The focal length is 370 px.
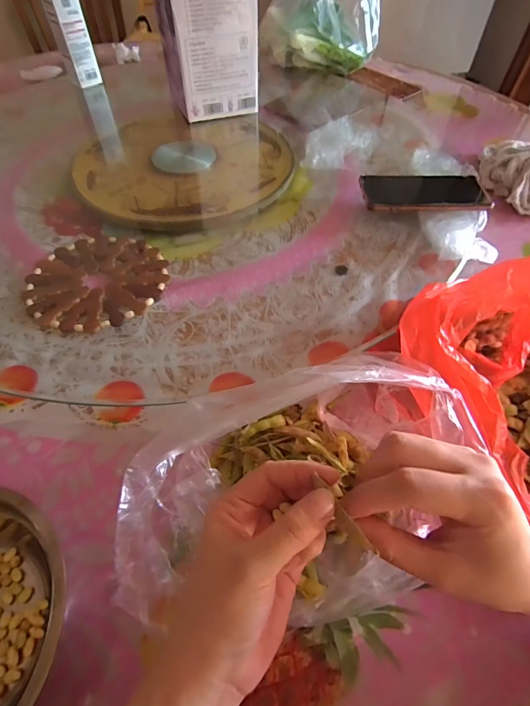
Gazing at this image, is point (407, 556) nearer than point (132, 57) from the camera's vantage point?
Yes

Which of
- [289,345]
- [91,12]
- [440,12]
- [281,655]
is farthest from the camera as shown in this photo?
[440,12]

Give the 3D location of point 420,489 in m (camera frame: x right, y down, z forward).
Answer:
(0.074, 0.065, 0.179)

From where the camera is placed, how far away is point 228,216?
494 millimetres

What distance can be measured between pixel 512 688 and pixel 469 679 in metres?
0.027

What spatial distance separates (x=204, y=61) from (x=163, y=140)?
0.422ft

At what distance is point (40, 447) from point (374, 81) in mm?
926

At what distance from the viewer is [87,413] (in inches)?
13.67

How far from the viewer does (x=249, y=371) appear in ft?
1.228

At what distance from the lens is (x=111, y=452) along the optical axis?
328 mm

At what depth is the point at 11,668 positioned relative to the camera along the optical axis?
9.51 inches

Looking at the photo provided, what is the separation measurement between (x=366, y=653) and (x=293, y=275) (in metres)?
0.361

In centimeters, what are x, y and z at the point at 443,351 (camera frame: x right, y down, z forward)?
(13.9, -0.1, 28.9)

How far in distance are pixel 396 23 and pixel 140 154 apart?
2.045 metres

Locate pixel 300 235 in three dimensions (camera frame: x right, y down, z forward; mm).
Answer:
(46, -155, 488)

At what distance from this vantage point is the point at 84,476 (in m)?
0.315

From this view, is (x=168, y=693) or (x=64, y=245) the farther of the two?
(x=64, y=245)

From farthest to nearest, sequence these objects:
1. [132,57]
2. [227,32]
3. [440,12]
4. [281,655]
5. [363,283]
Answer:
[440,12], [132,57], [227,32], [363,283], [281,655]

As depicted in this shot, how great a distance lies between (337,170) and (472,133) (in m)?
0.327

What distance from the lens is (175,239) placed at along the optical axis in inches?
18.77

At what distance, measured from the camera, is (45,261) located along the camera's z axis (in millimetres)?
450

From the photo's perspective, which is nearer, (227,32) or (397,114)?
(227,32)

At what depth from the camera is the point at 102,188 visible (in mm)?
520
